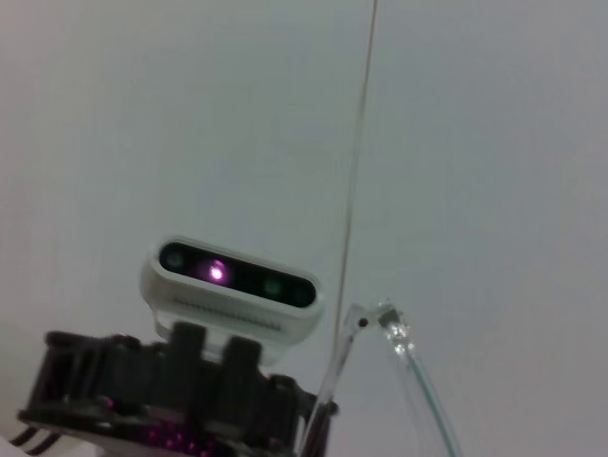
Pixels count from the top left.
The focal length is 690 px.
The depth of the spot at pixel column 353, row 83 is 670 millimetres.
In the real scene, the spot at pixel column 567, row 346 and the spot at pixel column 110, row 45 are separated by 530 millimetres, point to point.
The distance from the camera to the spot at pixel column 30, row 7 is 680 millimetres.
The estimated depth of the spot at pixel column 541, row 195 from the camera is 667 millimetres.
The camera's distance to the spot at pixel column 567, row 346 comes out to 670 millimetres.
The direct distance between the spot at pixel column 377, row 114 and the spot at pixel column 353, row 83 works out to 38 millimetres.
As far as I can tell, the spot at pixel column 564, row 315 is 670 millimetres from the camera.
